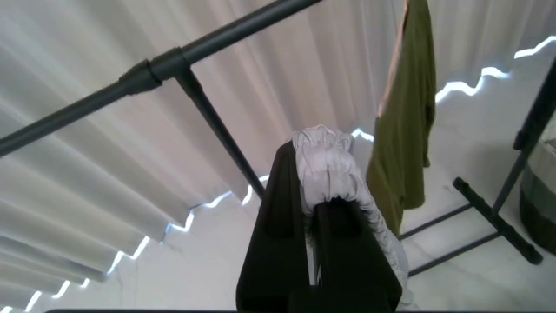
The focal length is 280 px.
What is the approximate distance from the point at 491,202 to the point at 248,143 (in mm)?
1104

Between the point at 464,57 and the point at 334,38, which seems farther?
the point at 464,57

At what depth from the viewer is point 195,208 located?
5.361 feet

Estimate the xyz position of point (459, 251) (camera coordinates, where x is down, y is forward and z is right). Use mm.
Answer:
(372, 1102, 726)

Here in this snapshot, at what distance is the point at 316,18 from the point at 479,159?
98.9cm

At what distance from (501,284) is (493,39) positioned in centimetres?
115.1

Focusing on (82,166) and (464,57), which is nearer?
(82,166)

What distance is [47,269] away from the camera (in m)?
1.41

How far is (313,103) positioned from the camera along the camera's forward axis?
1371 millimetres

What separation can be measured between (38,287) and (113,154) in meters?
1.03

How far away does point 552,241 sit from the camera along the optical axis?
37.78 inches

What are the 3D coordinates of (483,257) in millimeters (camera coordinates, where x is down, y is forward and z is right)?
(384, 1067, 797)

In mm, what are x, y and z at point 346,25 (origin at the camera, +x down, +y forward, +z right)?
(-533, 1130, 286)

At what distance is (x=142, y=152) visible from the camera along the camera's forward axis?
1229mm

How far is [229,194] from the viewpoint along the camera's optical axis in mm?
1652

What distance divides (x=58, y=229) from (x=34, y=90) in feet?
2.32

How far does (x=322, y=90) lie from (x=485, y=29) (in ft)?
2.74

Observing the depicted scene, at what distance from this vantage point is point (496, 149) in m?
1.30

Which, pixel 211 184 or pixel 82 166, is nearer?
pixel 82 166

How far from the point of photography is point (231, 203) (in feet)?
5.33

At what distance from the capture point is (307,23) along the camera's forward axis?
3.563 ft
